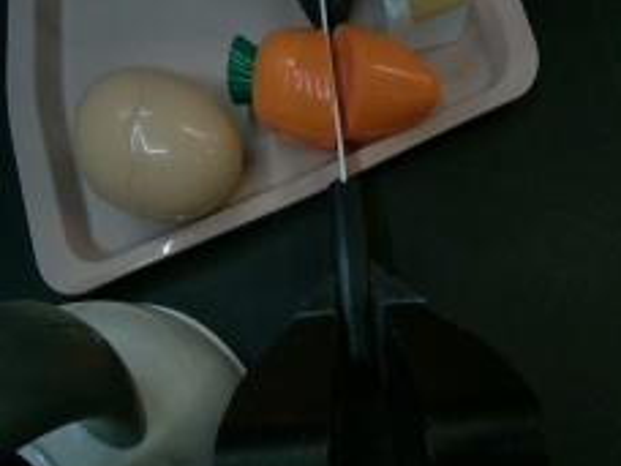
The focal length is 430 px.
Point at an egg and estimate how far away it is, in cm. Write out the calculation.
Location: (156, 143)
Edge pixels: (74, 144), (241, 144)
Size in the image = 241 - 74 = 167 px
Physical size ≈ 6.1 cm
Depth = focal length · physical size / size in the image = 430 · 6.1 / 167 = 15.7 cm
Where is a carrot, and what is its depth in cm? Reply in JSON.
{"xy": [382, 88], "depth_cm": 17.0}
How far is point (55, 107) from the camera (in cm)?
19.7
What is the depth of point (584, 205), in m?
0.188
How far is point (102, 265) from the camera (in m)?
0.171
